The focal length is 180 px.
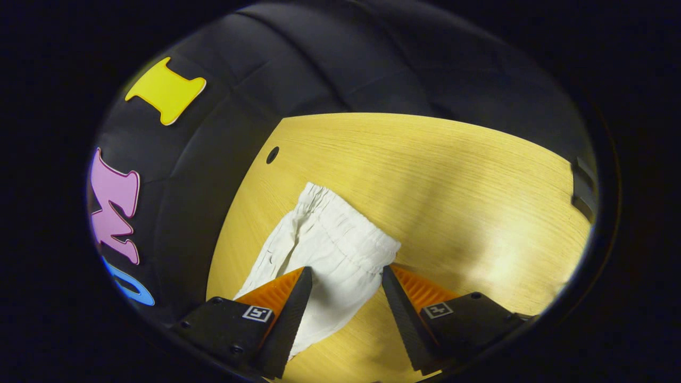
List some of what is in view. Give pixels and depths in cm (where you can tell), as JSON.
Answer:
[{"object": "trousers", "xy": [330, 298]}, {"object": "gathered elastic waist", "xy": [346, 233], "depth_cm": 17.1}]

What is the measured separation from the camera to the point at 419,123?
18.7cm

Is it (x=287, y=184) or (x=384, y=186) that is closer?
(x=384, y=186)

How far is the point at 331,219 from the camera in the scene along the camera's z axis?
0.190 meters

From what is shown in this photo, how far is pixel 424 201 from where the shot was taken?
146 mm

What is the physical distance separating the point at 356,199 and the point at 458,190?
0.111 metres

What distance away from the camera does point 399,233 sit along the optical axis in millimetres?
147

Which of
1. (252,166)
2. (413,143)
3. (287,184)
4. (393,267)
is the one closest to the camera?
(393,267)

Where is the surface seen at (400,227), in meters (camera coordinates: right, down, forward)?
(0.055, 0.034, 0.149)

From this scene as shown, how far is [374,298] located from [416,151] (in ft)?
0.584

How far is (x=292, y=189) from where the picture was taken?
0.955ft

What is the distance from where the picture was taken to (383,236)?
148mm

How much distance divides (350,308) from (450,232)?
12.2 cm

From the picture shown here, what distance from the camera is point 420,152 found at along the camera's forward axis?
171mm

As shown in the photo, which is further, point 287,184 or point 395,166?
point 287,184

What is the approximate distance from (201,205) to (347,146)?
502mm

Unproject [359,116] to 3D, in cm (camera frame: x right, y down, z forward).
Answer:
(3.2, -16.0, 26.9)

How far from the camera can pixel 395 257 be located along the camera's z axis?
13.8cm
